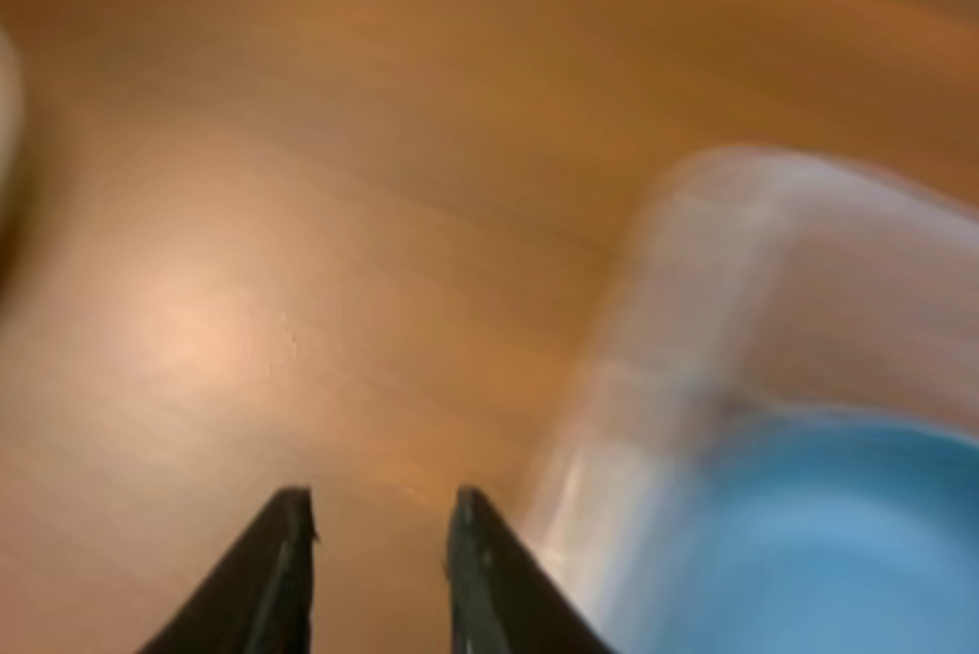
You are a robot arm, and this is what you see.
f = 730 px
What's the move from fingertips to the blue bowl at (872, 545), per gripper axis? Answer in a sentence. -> You'd move 0.187 meters right, 0.147 meters down and 0.132 meters forward.
